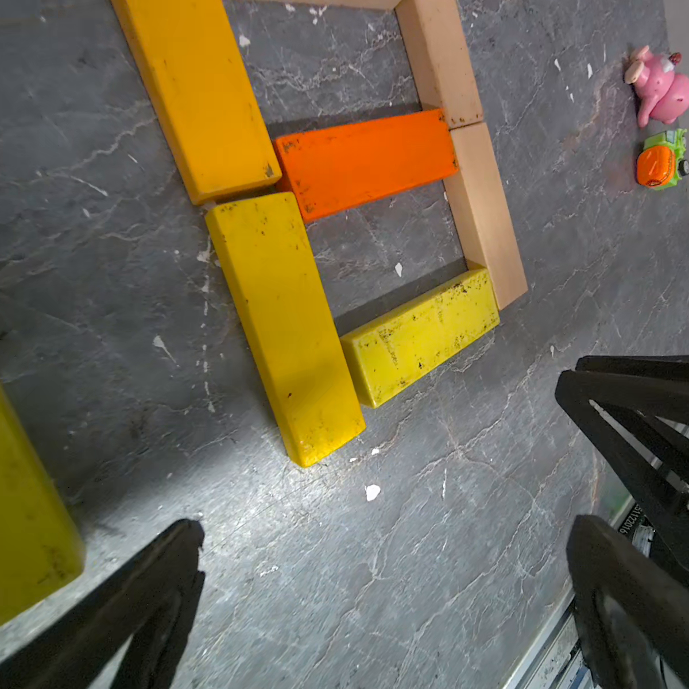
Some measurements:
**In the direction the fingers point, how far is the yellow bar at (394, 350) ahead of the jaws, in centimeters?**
8.1

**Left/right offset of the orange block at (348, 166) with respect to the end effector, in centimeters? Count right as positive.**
-1.5

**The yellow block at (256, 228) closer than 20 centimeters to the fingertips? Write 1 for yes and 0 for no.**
1

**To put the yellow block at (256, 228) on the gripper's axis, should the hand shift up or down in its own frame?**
up

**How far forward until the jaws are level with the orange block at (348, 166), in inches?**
4.0

